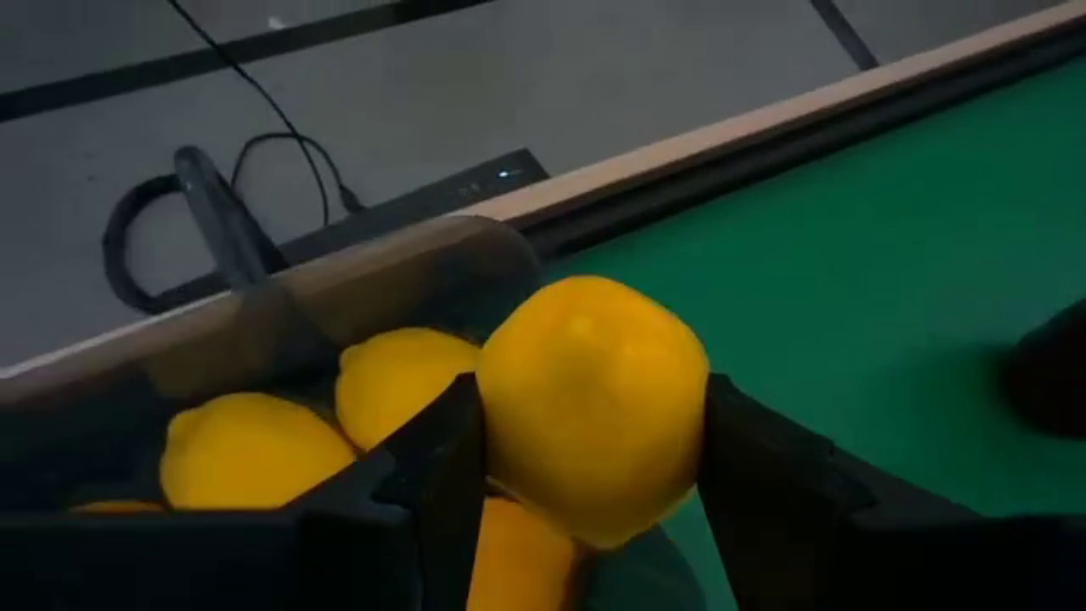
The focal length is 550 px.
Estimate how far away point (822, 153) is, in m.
0.284
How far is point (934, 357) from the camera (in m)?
0.255
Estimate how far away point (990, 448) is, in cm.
24.3
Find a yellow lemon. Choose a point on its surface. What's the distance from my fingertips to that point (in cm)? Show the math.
Where the fingertips would meet: pixel (598, 407), depth ≈ 11.0 cm
Yellow lemon: pixel (594, 362), depth ≈ 8.9 cm
Forward = object depth - fingertip depth = 8.9 - 11.0 = -2.1 cm
Right of the fingertips ≈ -0.2 cm
Down from the fingertips ≈ -1.1 cm
Total distance = √(forward² + right² + down²) = √((-2.1)² + (-0.2)² + (-1.1)²) = 2.4 cm
